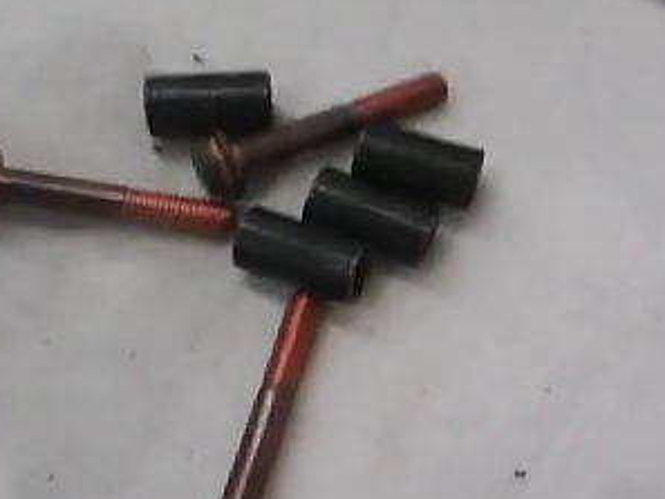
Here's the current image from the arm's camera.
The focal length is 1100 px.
What's the camera's distance to the point at <251, 23>?
Answer: ~12.6 inches
Is the point at <538, 473> more in the foreground than the point at <489, 45>? Yes or no?
Answer: yes
Find the distance between the point at <607, 166> and the point at <251, 23>.
Answer: ~4.3 inches
Compute the depth of the point at <469, 162> in camera coordinates.
Answer: ~11.4 inches
